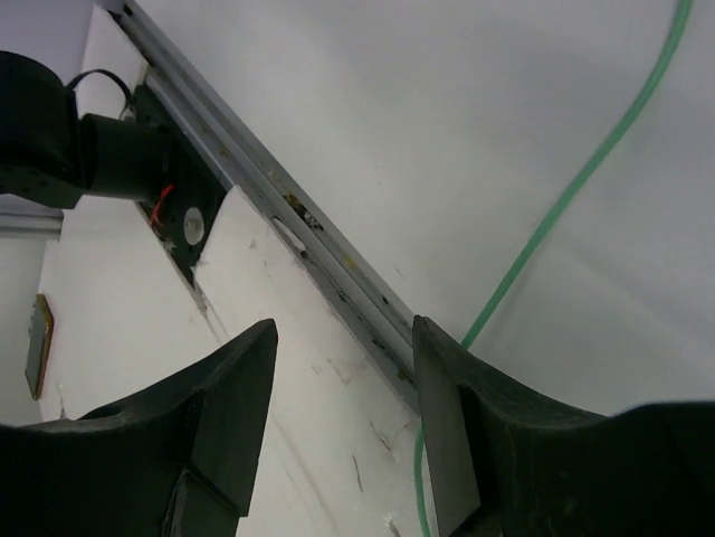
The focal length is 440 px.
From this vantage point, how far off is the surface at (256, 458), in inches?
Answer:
Maybe 4.4 inches.
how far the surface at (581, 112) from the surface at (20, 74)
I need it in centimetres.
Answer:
About 32.9 centimetres, straight-line.
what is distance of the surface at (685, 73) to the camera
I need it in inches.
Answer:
Depth: 5.2 inches.
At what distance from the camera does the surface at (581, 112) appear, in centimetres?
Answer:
Maybe 15.3 centimetres.
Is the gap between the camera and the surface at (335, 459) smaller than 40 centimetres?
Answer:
Yes
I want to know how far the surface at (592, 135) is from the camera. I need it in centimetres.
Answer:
Roughly 15.0 centimetres from the viewpoint.
